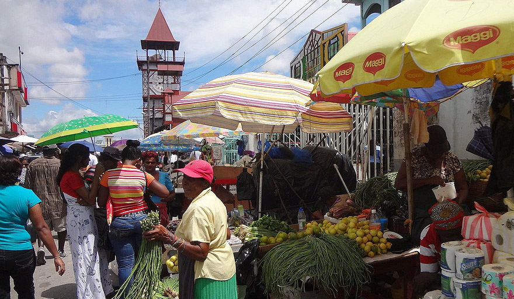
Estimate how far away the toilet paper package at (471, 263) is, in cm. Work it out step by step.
Edges: (469, 247), (469, 280)
Physical size ≈ 20.9 cm
Size in the image = 280 - 247 = 33 px
Focal length ≈ 350 px
Depth = focal length · physical size / size in the image = 350 · 20.9 / 33 = 221.7 cm
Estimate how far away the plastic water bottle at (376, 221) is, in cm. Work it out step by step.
Edges: (373, 208), (377, 231)
Physical size ≈ 27.4 cm
Size in the image = √((377 - 373)² + (231 - 208)²) = 23 px
Depth = focal length · physical size / size in the image = 350 · 27.4 / 23 = 417.0 cm
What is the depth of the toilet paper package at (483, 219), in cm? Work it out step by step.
Edges: (479, 203), (465, 239)
Physical size ≈ 26.8 cm
Size in the image = √((479 - 465)² + (239 - 203)²) = 39 px
Depth = focal length · physical size / size in the image = 350 · 26.8 / 39 = 240.5 cm
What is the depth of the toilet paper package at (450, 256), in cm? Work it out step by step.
Edges: (453, 241), (453, 272)
Physical size ≈ 21.1 cm
Size in the image = 272 - 241 = 31 px
Depth = focal length · physical size / size in the image = 350 · 21.1 / 31 = 238.2 cm
